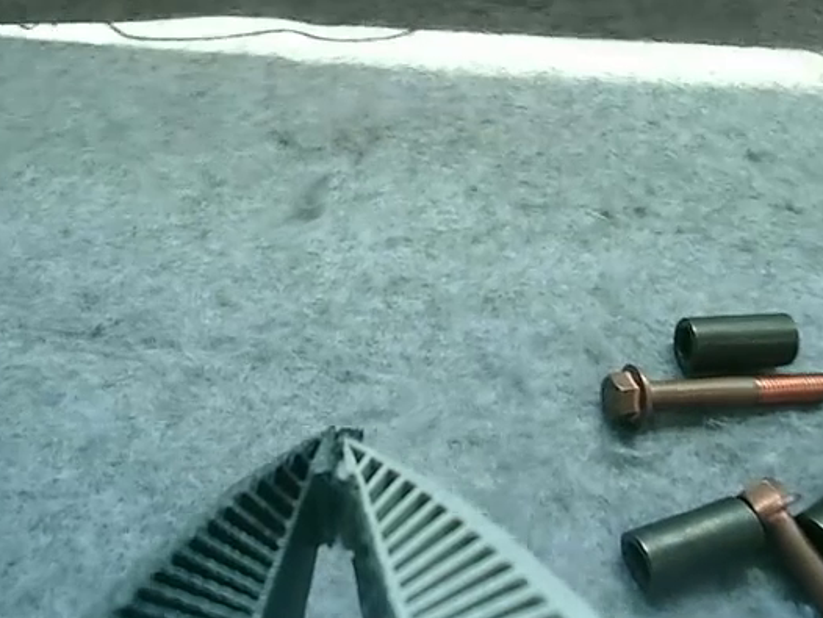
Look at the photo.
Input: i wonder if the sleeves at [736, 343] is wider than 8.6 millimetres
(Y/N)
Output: Y
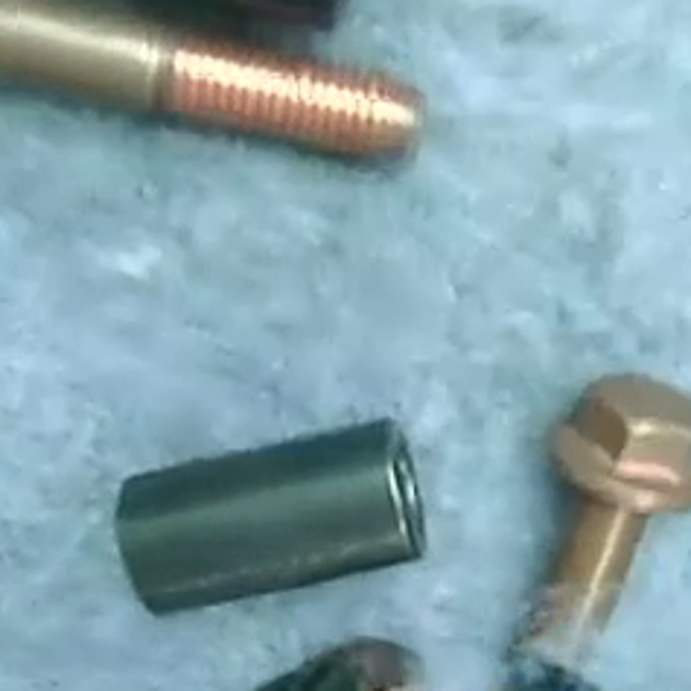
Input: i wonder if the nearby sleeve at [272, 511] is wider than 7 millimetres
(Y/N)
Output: Y
